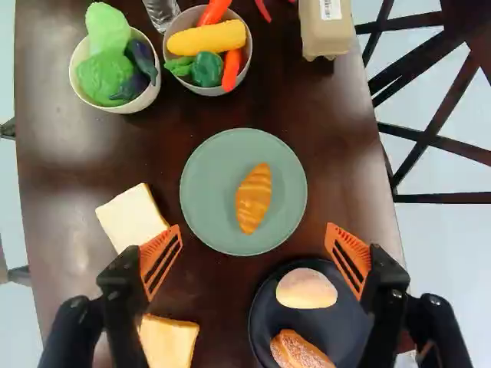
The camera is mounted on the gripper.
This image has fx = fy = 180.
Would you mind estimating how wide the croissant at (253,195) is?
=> 6.5cm
